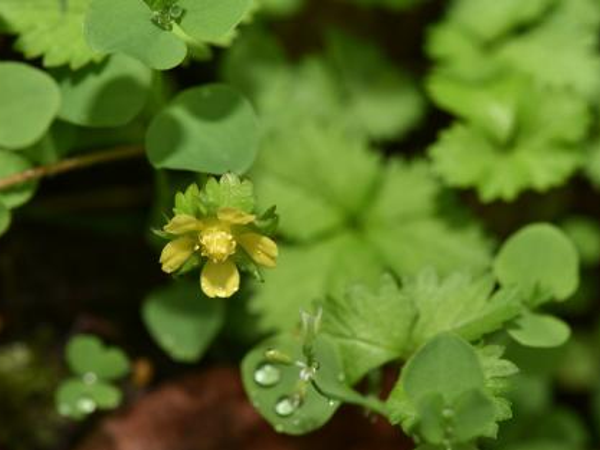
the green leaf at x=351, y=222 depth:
192 millimeters
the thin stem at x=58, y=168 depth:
167 millimeters
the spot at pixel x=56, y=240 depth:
195 millimeters
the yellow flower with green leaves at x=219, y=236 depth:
151 millimeters
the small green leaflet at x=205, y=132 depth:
164 millimeters
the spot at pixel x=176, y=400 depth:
185 millimeters
